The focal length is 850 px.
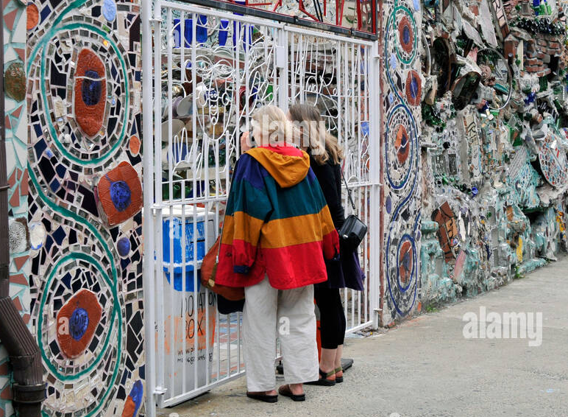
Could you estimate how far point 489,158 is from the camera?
9.74 m

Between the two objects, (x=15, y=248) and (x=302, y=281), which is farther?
(x=302, y=281)

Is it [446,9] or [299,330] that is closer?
[299,330]

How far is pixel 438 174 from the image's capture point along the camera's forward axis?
871 cm

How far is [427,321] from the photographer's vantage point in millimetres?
7952

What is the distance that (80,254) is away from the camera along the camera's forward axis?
4.33 m

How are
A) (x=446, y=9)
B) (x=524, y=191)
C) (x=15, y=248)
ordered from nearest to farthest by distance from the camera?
(x=15, y=248), (x=446, y=9), (x=524, y=191)

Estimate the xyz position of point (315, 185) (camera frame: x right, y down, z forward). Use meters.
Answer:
(0.20, -0.15, 5.45)

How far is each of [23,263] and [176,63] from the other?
204 centimetres

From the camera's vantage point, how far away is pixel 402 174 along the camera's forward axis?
25.6ft

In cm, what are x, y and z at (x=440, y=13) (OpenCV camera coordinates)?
(160, -199, 858)

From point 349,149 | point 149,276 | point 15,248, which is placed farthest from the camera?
point 349,149

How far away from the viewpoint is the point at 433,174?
336 inches

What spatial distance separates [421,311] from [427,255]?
547 millimetres

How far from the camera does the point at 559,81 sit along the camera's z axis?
40.6 feet

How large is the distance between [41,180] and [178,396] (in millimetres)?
1773

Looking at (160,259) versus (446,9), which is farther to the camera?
(446,9)

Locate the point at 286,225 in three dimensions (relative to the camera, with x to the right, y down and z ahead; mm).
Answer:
(16, 105, 5194)

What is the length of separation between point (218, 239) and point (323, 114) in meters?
1.89

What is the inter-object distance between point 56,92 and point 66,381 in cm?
143

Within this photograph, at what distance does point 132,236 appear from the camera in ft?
15.5

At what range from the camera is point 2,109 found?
3.80 m

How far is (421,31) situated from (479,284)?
3.00m
